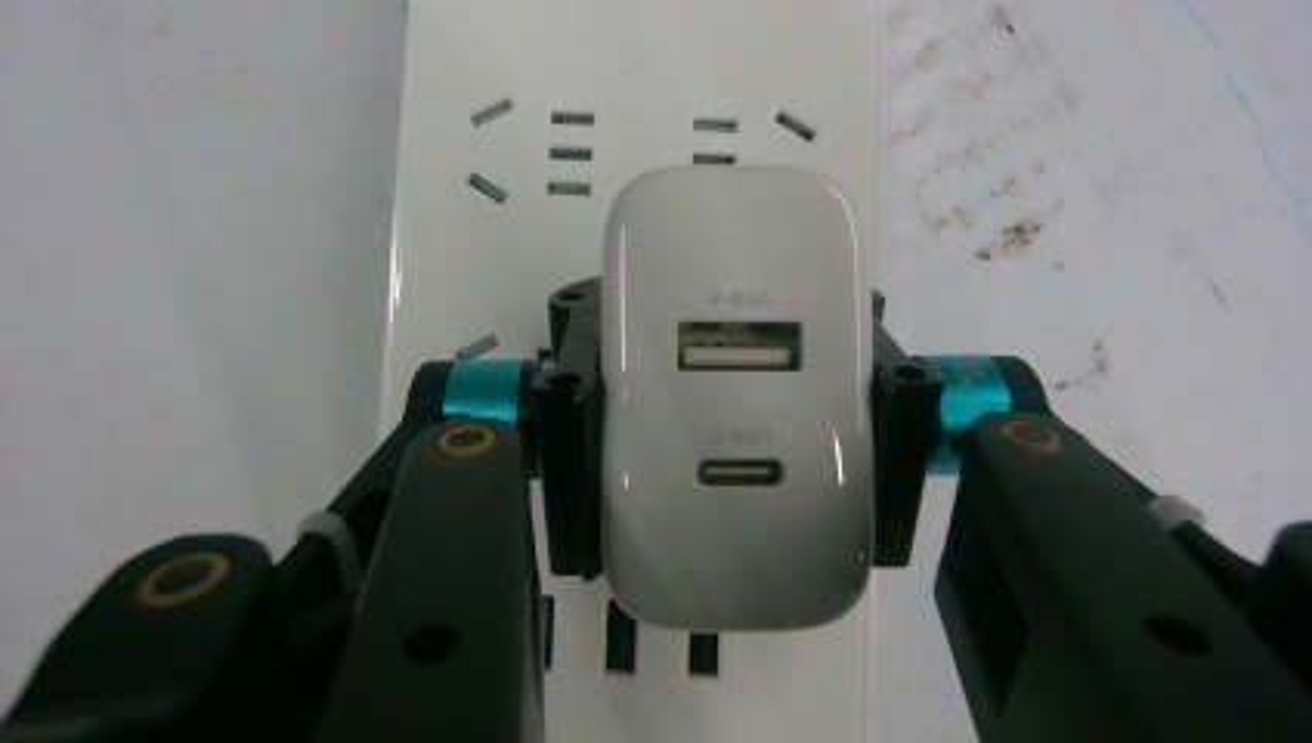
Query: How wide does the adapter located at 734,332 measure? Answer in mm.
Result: It's about 32 millimetres across.
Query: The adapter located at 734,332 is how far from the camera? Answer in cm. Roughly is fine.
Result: Looks like 8 centimetres.
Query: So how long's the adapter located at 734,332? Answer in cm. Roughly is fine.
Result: Around 6 centimetres, longest side.
